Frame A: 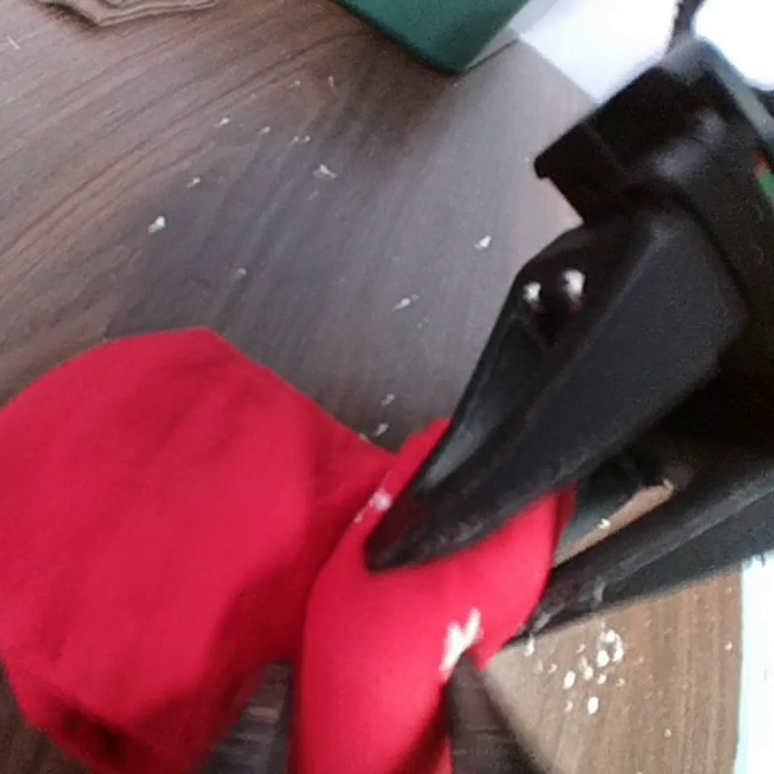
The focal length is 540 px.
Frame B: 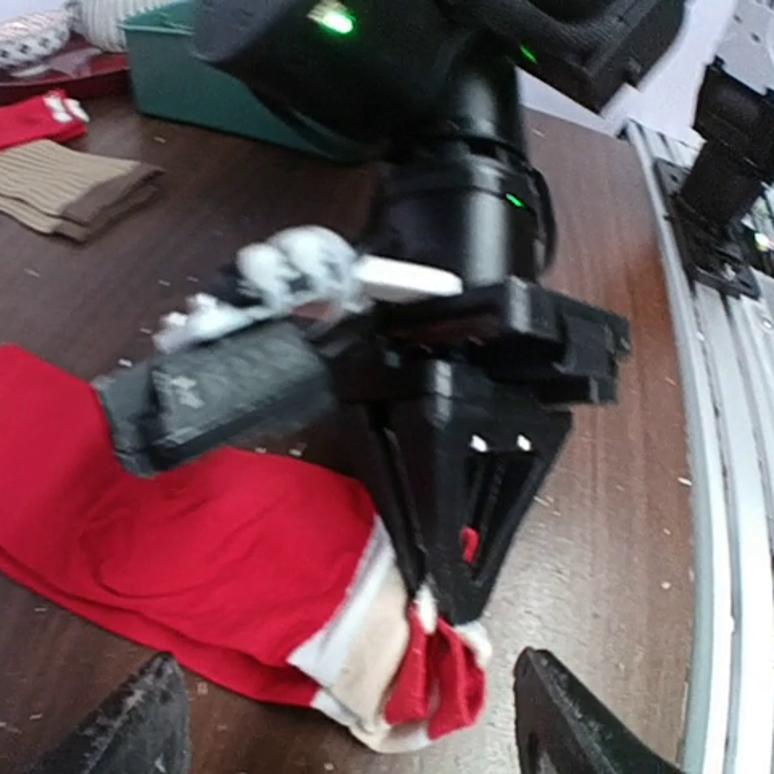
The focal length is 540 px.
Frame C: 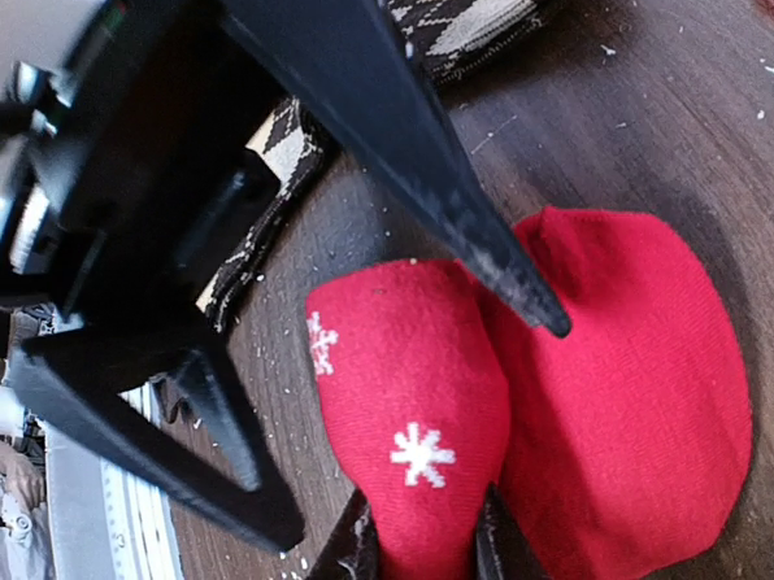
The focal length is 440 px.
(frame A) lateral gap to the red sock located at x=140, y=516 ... Left 4.0 cm
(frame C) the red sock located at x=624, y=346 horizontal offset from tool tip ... Right 3.8 cm
